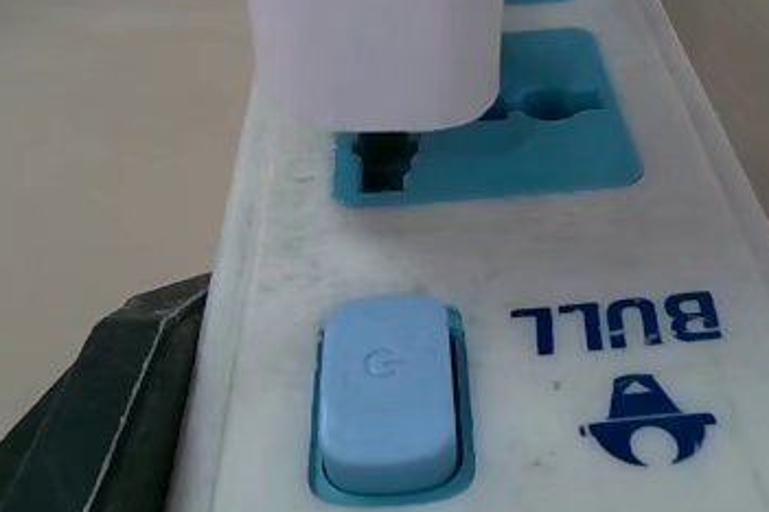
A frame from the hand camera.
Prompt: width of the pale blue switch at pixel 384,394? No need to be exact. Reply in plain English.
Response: A grasp on the pale blue switch at pixel 384,394 requires a jaw opening of about 1 cm.

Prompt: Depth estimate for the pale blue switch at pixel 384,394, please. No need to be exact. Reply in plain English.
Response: The range from the camera to the pale blue switch at pixel 384,394 is 7 cm.

